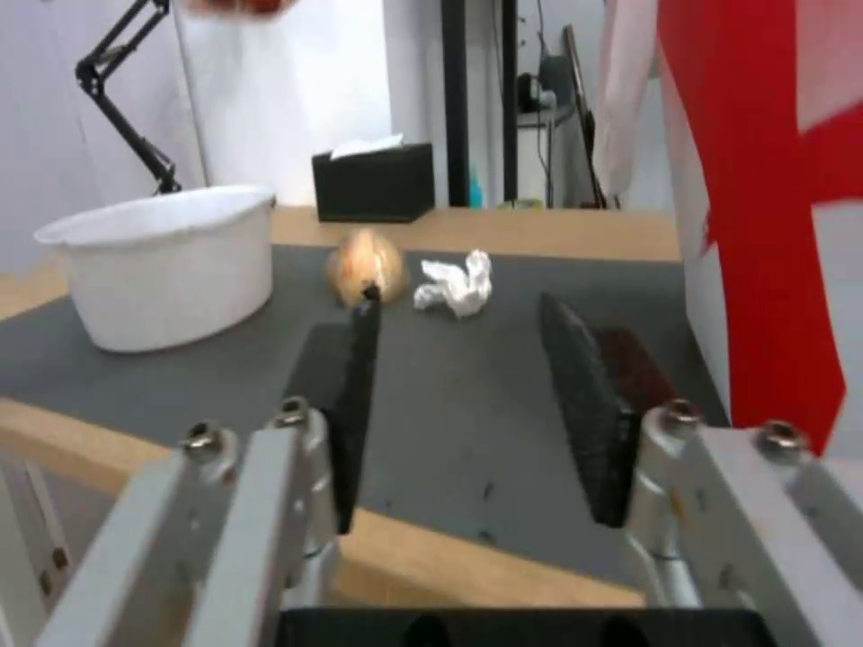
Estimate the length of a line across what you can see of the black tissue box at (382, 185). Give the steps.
Real size ~ 24.1 cm
Edge pixels: (315, 192), (433, 181)
Size in the image = sqrt((433 - 315)**2 + (192 - 181)**2) = 119 px
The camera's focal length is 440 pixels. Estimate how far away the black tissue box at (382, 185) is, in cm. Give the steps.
Depth = focal length * real size / size in the image = 440 * 24.1 / 119 = 89.1 cm
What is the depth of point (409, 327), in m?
0.433
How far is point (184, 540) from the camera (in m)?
0.072
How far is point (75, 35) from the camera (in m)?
1.083
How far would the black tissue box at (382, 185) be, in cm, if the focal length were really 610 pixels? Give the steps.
Depth = focal length * real size / size in the image = 610 * 24.1 / 119 = 123.5 cm
